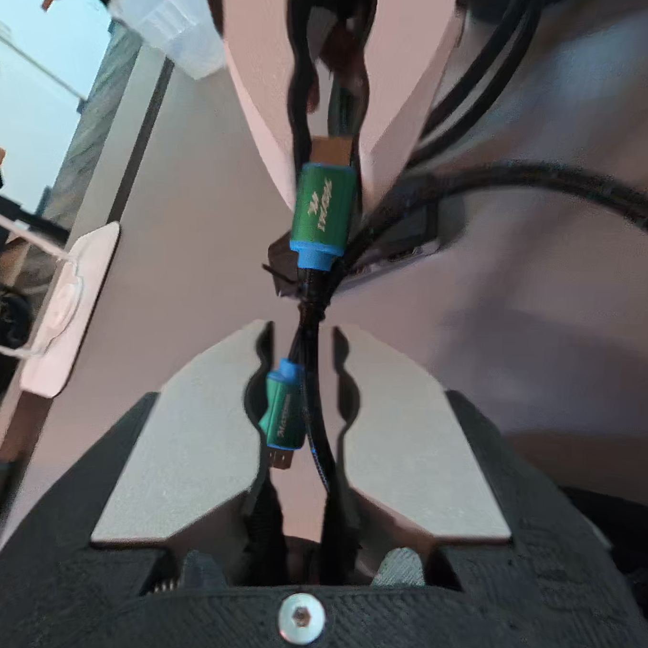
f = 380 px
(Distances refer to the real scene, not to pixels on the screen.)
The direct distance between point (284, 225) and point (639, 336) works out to 211 millimeters.
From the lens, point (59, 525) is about 59 millimeters away.
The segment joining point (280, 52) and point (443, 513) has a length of 133 millimeters.
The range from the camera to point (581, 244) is 160 millimeters.
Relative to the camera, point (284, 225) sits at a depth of 280 millimeters.
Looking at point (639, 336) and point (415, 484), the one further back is point (639, 336).
